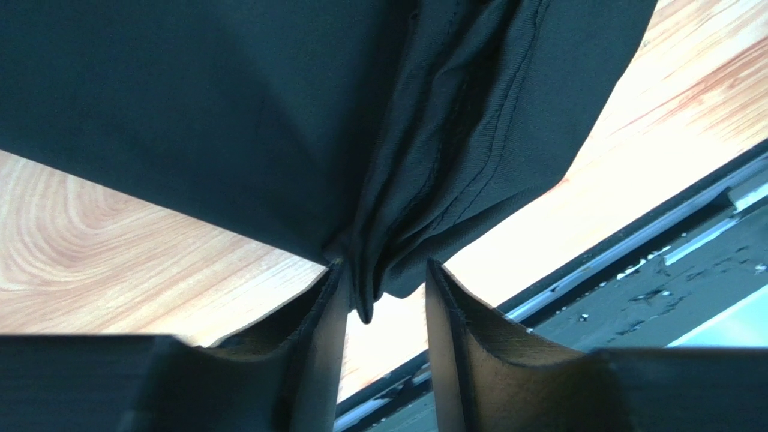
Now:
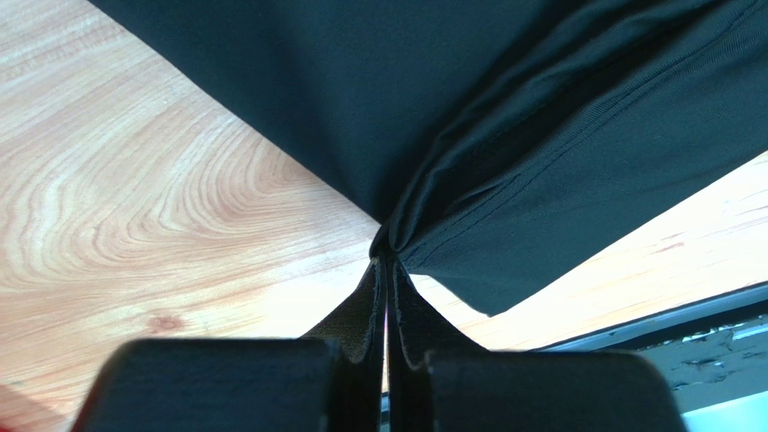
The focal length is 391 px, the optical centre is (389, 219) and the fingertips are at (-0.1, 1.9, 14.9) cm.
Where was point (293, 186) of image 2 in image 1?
[125, 215]
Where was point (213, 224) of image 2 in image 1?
[56, 274]
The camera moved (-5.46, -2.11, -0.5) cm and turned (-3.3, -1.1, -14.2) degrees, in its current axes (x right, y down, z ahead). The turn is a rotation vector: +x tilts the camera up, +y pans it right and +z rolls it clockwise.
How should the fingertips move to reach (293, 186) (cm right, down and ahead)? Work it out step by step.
In image 1: (125, 215)
Lens distortion: small
With the camera's turn undone = (125, 215) rotated by (3.3, 1.1, 14.2) degrees = (146, 129)
Shift in x = 146 - 293 = -147 px
Pixels from centre = 146 - 389 = -243 px
Depth = (focal length · move right - pixels from centre · move ahead) / shift = (391 · (-5.46) - (-243) · (-0.5)) / (-147) = (-2134.86 - 121.5) / (-147) = -2256.36 / (-147) = 15.3 cm
Right of the camera = (x - centre x) · depth / focal length = (293 - 389) · 15.3 / 391 = -3.8 cm
Down from the camera = (y - centre y) · depth / focal length = (186 - 219) · 15.3 / 391 = -1.3 cm
From the fingertips = (right, down, depth) - fingertips = (-3.8, -1.3, 15.3) - (-0.1, 1.9, 14.9) = (-3.7, -3.2, 0.4) cm
Between the fingers? no
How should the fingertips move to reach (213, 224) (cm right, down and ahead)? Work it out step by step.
In image 1: (56, 274)
Lens distortion: small
With the camera's turn undone = (56, 274) rotated by (3.3, 1.1, 14.2) degrees = (68, 170)
Shift in x = 68 - 213 = -145 px
Pixels from centre = 68 - 389 = -321 px
Depth = (focal length · move right - pixels from centre · move ahead) / shift = (391 · (-5.46) - (-321) · (-0.5)) / (-145) = (-2134.86 - 160.5) / (-145) = -2295.36 / (-145) = 15.8 cm
Right of the camera = (x - centre x) · depth / focal length = (213 - 389) · 15.8 / 391 = -7.1 cm
Down from the camera = (y - centre y) · depth / focal length = (224 - 219) · 15.8 / 391 = 0.2 cm
From the fingertips = (right, down, depth) - fingertips = (-7.1, 0.2, 15.8) - (-0.1, 1.9, 14.9) = (-7.0, -1.7, 0.9) cm
Between the fingers? no
